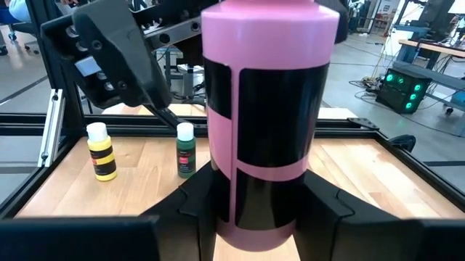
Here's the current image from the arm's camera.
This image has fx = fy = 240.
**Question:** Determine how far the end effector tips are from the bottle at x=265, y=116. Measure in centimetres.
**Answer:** ~5.1 centimetres

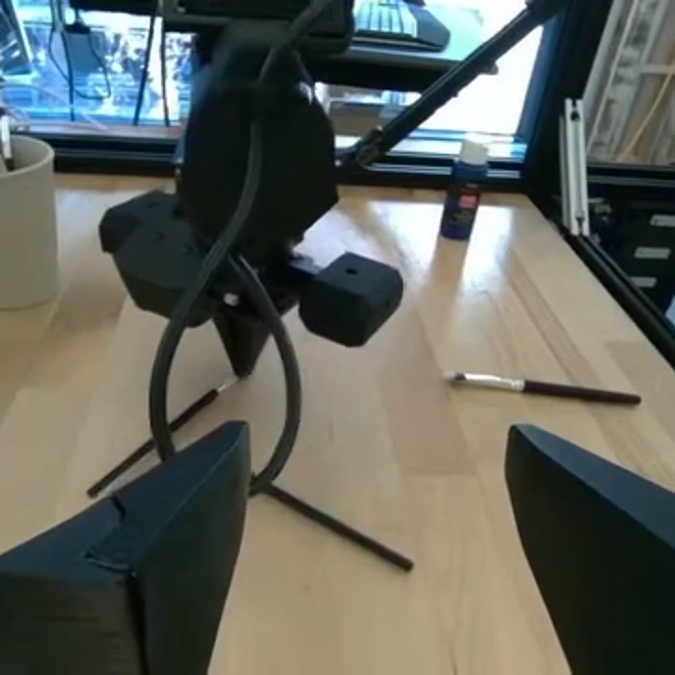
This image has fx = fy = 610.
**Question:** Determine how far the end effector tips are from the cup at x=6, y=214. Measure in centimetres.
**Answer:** ~38.2 centimetres

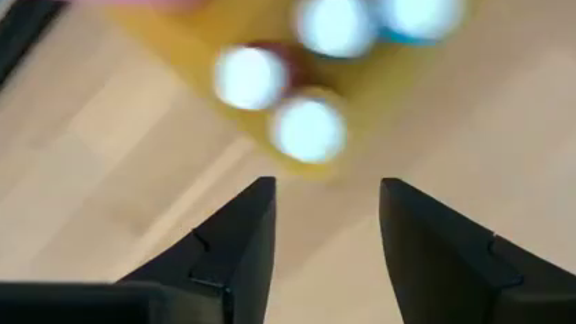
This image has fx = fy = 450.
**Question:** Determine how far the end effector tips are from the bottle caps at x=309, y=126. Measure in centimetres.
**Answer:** ~7.9 centimetres

